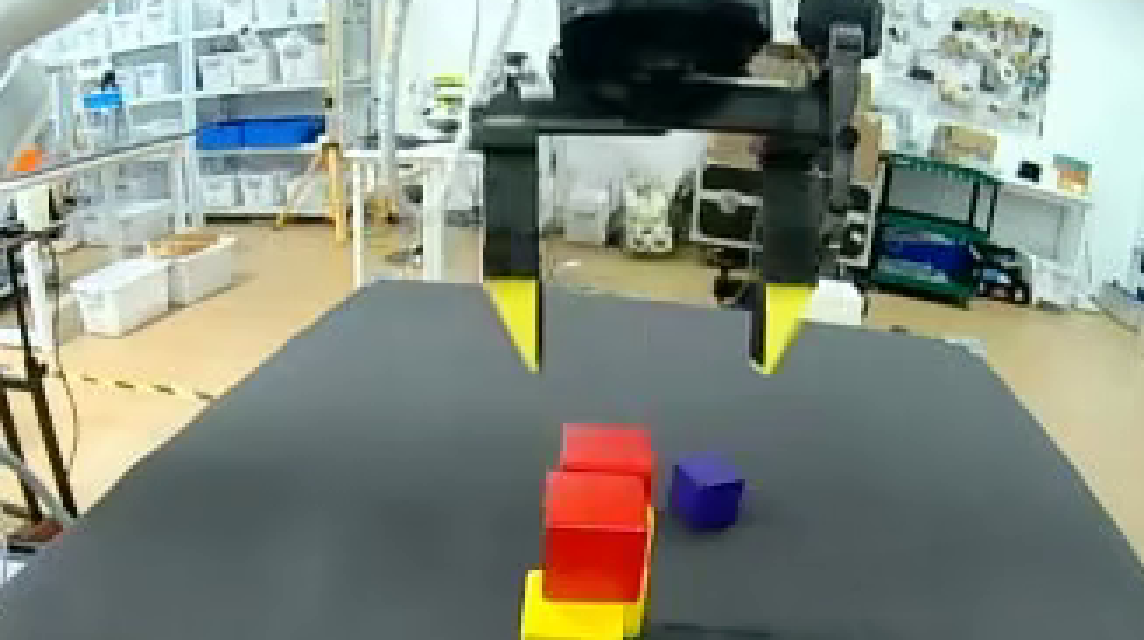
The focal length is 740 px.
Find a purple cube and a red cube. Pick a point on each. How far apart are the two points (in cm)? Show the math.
Purple cube: pixel (708, 484), depth ≈ 40.1 cm
Red cube: pixel (589, 512), depth ≈ 21.6 cm
Difference in the image plane ≈ 7.7 cm
Depth difference = 40.1 - 21.6 = 18.5 cm
Straight-line distance = sqrt(difference in the image plane^2 + depth difference^2) = sqrt(7.7^2 + 18.5^2) = 20.0 cm
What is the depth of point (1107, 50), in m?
3.479
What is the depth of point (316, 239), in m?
4.152
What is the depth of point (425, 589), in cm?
35.6
